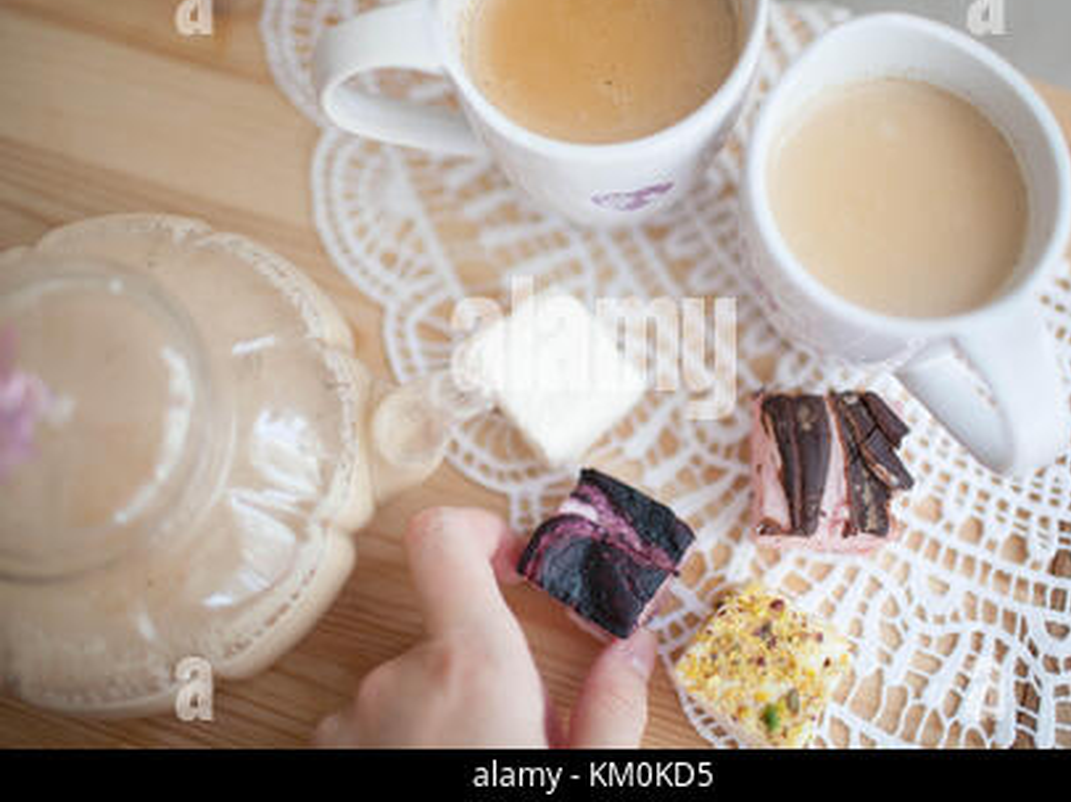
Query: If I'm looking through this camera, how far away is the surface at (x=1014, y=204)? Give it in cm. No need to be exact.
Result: 29 cm, roughly.
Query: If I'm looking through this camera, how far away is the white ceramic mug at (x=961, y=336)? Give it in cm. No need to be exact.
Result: 26 cm, roughly.
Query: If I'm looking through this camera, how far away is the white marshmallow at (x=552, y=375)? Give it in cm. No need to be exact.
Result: 31 cm, roughly.
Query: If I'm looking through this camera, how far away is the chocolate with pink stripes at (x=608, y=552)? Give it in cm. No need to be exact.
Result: 31 cm, roughly.
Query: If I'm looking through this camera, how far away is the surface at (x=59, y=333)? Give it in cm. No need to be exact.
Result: 25 cm, roughly.
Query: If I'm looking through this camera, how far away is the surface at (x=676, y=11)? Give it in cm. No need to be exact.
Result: 30 cm, roughly.
